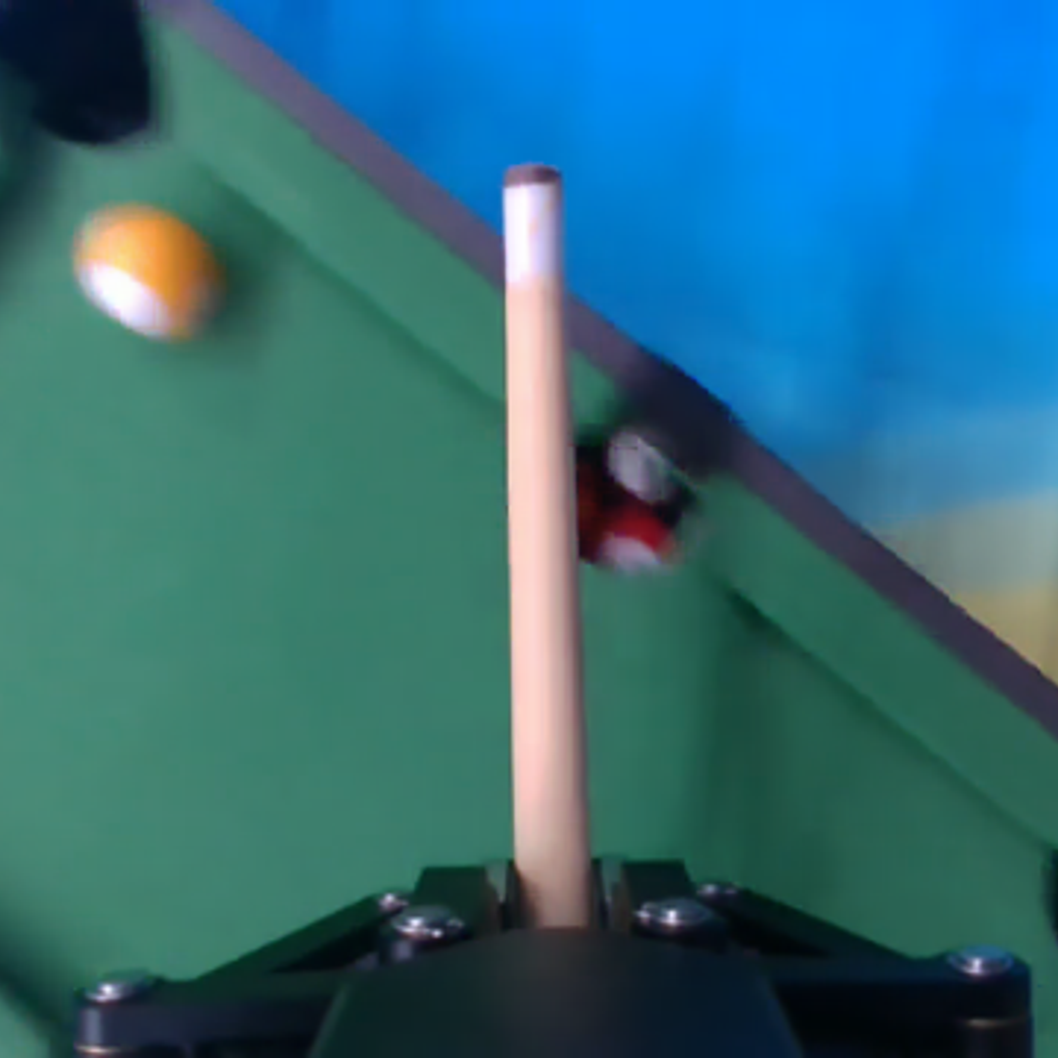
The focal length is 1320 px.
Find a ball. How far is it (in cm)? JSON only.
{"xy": [148, 265], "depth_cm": 27.7}
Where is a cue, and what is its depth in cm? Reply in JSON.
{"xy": [542, 530], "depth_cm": 17.7}
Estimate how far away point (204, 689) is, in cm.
30.7
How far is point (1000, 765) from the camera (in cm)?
29.1
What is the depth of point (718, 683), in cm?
30.5
